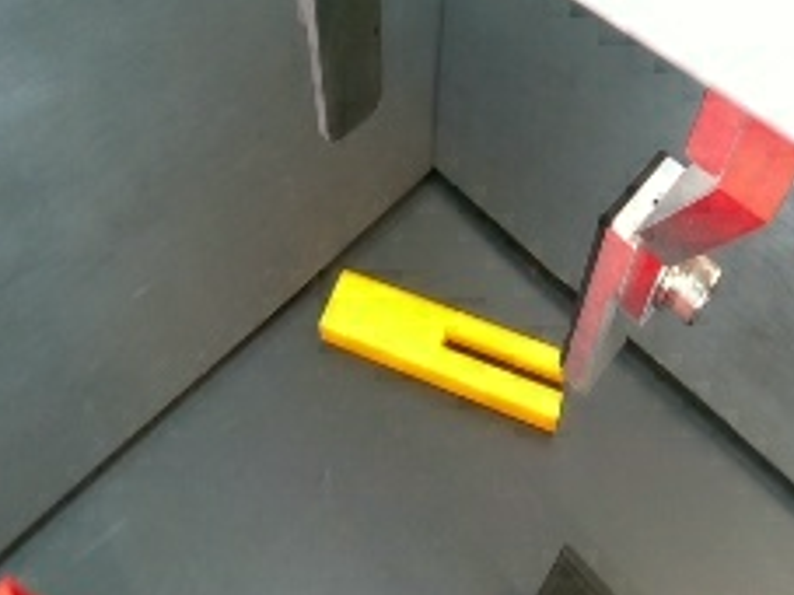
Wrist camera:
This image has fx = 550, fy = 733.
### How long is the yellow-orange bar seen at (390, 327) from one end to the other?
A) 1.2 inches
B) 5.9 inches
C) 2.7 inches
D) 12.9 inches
B)

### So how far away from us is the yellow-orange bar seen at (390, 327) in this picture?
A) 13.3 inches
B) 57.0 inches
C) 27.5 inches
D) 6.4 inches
A)

